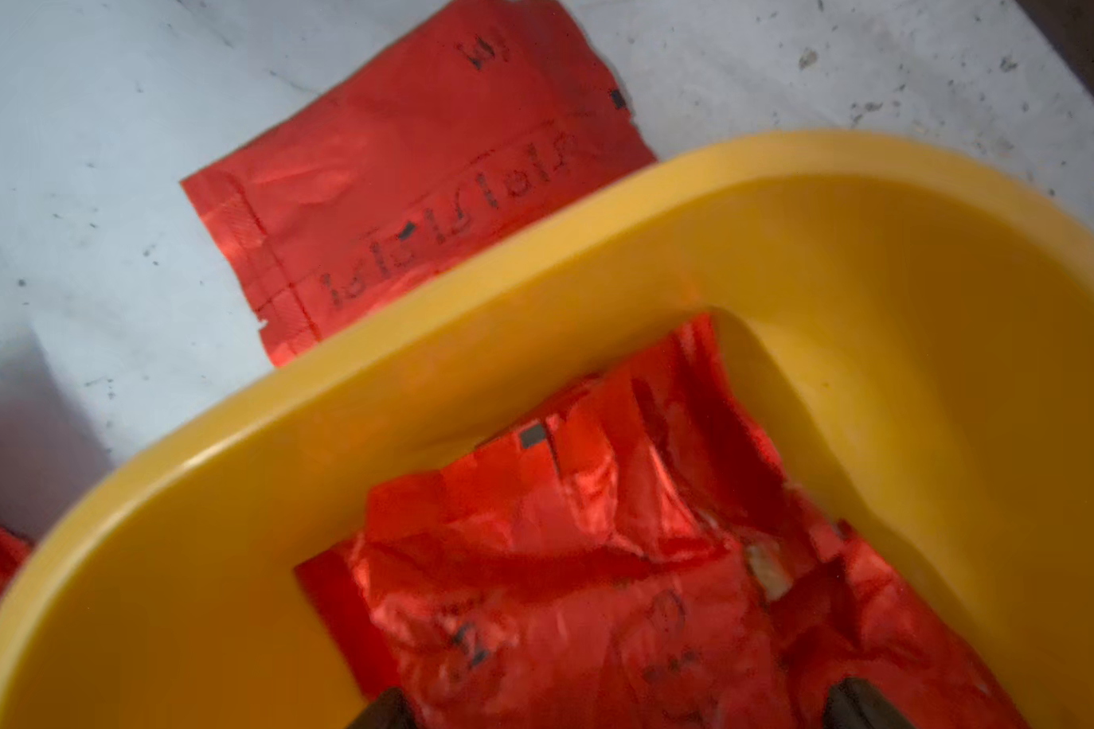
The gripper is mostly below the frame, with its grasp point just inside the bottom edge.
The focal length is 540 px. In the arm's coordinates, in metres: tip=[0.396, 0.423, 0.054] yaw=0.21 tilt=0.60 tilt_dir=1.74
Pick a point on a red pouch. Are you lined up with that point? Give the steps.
Red pouch: pixel (478, 126)
Going straight down, the gripper lands at: (624, 712)
Error right in the image ≈ -0.034 m
Error up in the image ≈ 0.113 m
Image right, in the arm's axes = (cos(yaw), sin(yaw)) = (cos(0.21), sin(0.21)) = (0.978, 0.208)
Image up, in the arm's axes = (-sin(yaw), cos(yaw)) = (-0.208, 0.978)
Move = error right × image right + error up × image up = -0.034 × (0.978, 0.208) + 0.113 × (-0.208, 0.978) = (-0.057, 0.103) m
Target = tip + move = (0.396, 0.423) + (-0.057, 0.103) = (0.339, 0.526) m
Length of the move = √((-0.057)² + 0.103²) = 0.118 m
Lined up (within 0.02 m)? 0.118 ≥ 0.02, so no
